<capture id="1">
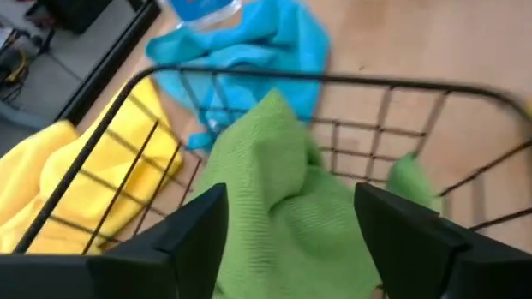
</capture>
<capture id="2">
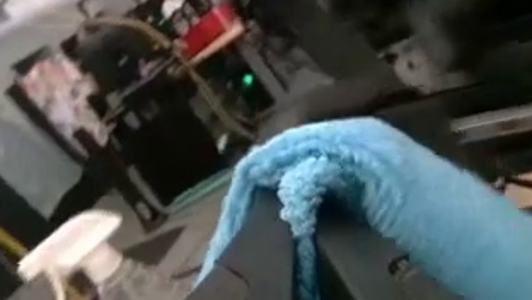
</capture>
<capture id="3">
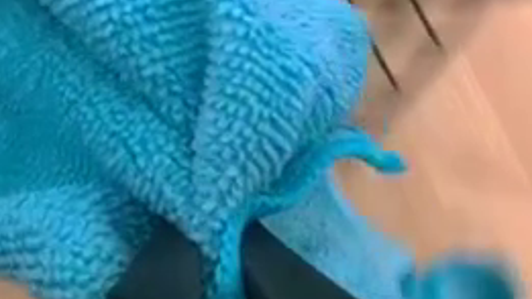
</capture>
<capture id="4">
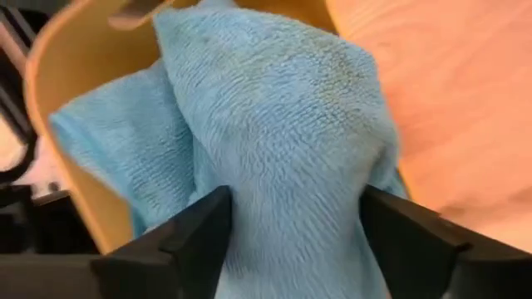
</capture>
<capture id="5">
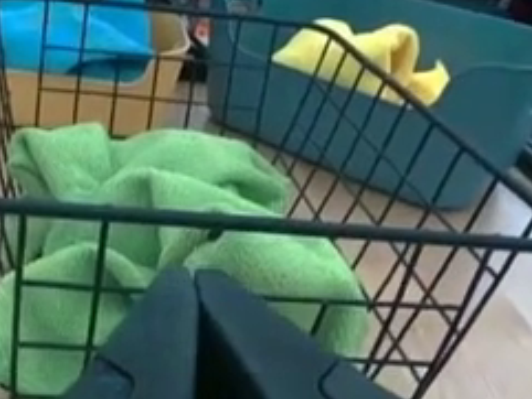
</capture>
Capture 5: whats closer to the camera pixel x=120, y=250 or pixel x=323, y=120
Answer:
Pixel x=120, y=250.
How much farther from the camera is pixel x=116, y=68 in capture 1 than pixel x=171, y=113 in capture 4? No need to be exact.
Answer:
0.29 m.
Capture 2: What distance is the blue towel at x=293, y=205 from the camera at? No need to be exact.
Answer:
Approx. 0.09 m.
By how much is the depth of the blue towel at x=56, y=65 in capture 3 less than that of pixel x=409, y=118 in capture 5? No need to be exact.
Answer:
0.40 m.
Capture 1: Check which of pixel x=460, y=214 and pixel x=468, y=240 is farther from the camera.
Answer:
Pixel x=460, y=214.
